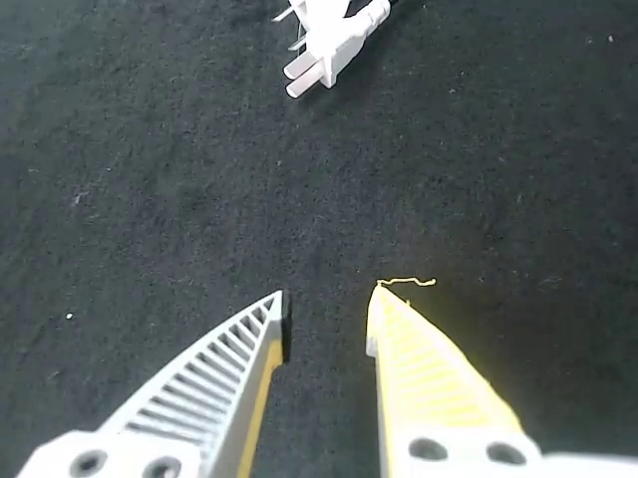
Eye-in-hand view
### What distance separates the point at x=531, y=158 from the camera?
Approximately 6.3 in.

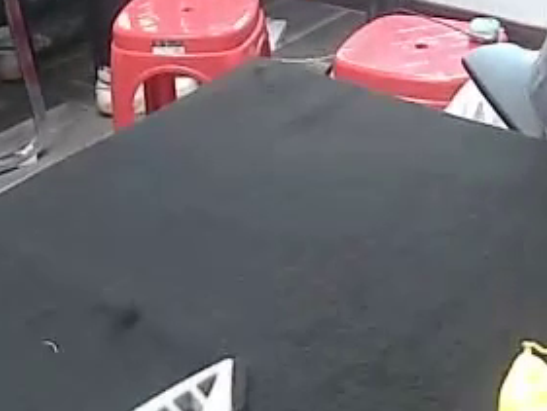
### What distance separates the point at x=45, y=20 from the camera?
Approximately 89.4 in.

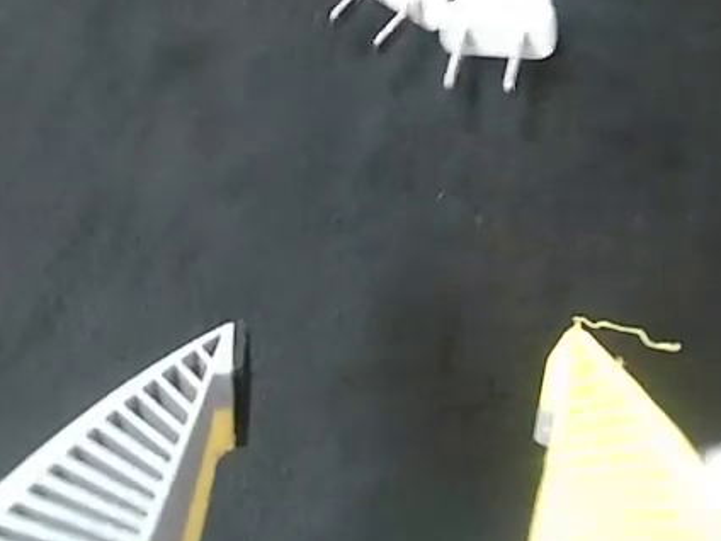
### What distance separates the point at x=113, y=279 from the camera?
Approximately 6.9 in.

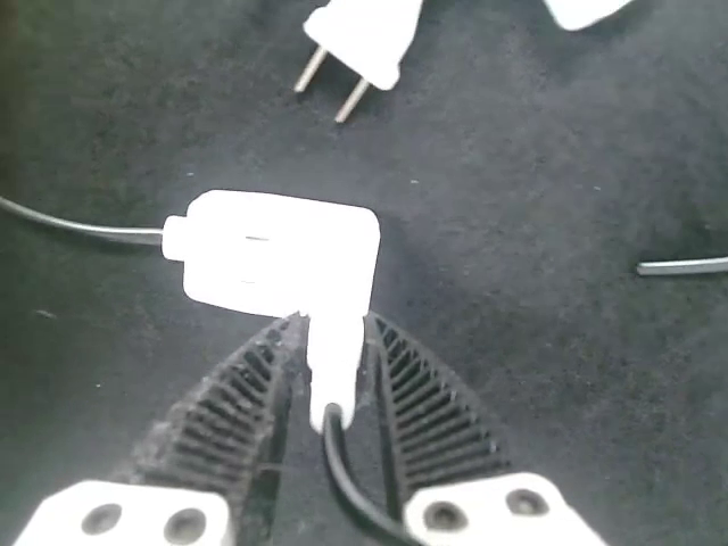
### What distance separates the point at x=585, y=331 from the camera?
Approximately 5.9 in.

